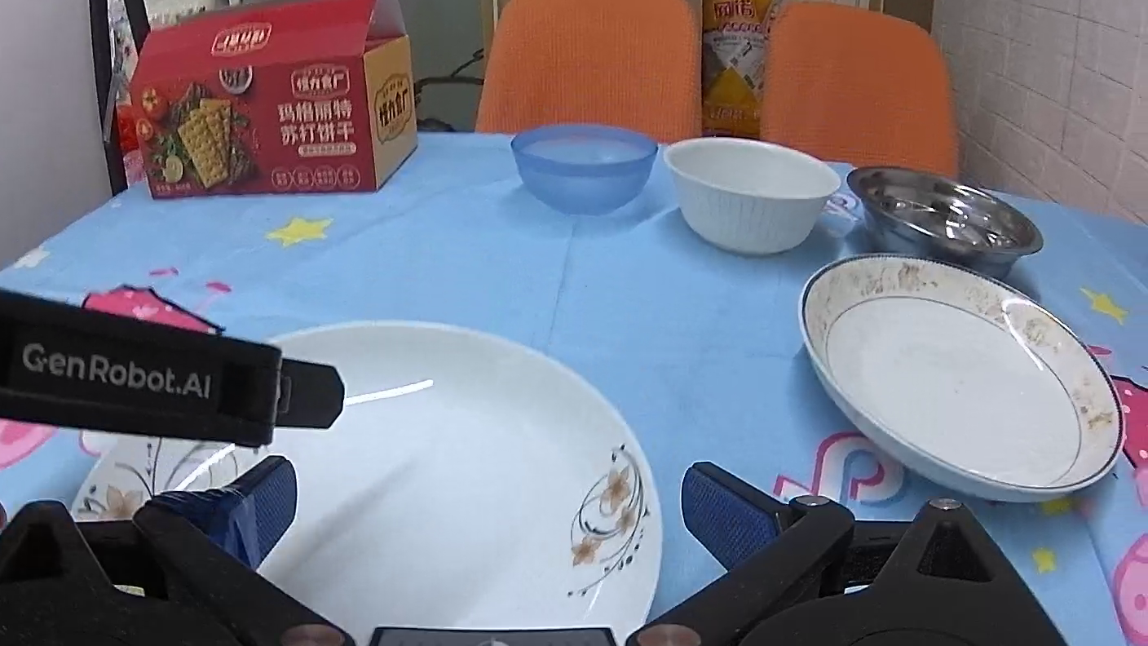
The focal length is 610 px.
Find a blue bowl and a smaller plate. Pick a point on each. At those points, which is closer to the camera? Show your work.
Blue bowl: at (584, 167), depth ≈ 36.6 cm
Smaller plate: at (961, 373), depth ≈ 23.4 cm
Comparison: 23.4 < 36.6
Closer: smaller plate
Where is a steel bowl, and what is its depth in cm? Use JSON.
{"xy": [943, 216], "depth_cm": 33.7}
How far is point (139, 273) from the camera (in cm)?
36.4
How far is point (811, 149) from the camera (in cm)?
85.7
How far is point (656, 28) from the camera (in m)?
0.85
